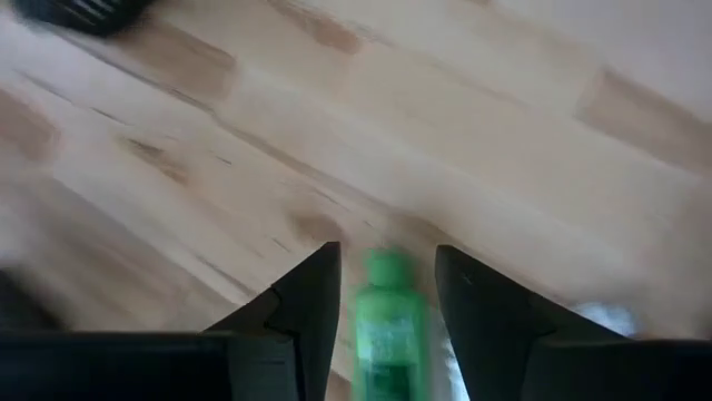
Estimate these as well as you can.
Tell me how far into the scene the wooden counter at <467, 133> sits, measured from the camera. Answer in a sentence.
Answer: It's about 197 mm away.
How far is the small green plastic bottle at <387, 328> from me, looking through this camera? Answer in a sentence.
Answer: The depth is 176 mm.
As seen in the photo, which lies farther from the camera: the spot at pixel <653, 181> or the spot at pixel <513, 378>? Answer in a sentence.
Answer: The more distant is the spot at pixel <653, 181>.
